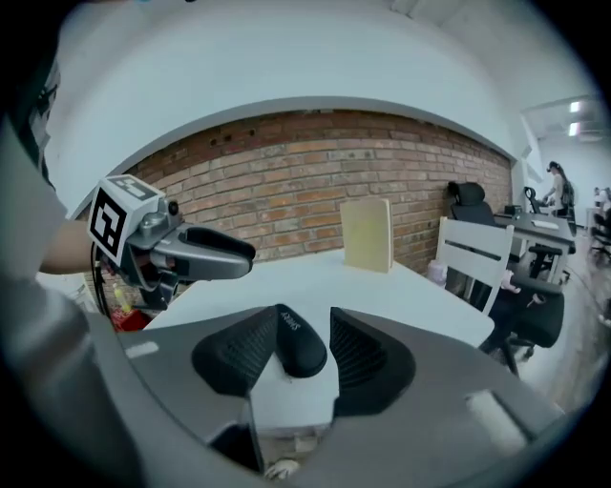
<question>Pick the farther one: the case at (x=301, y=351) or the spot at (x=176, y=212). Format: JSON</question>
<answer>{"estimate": "case at (x=301, y=351)"}</answer>
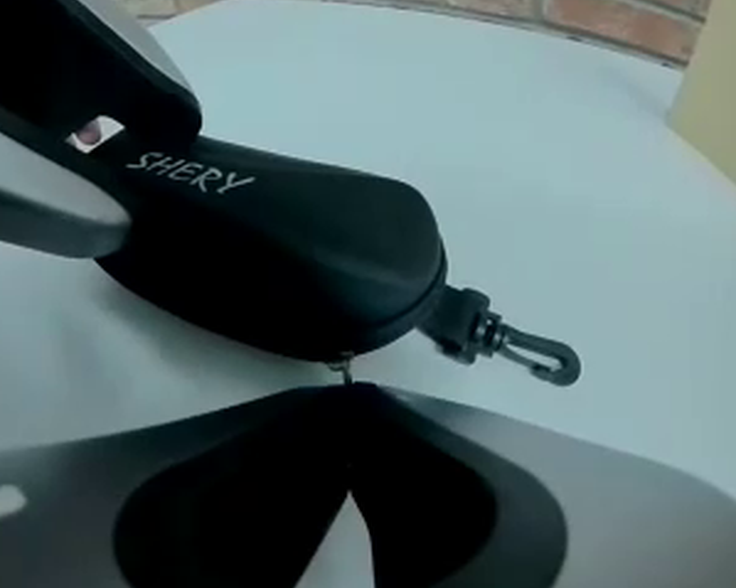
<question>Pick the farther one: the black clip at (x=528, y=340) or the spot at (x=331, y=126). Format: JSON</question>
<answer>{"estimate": "spot at (x=331, y=126)"}</answer>
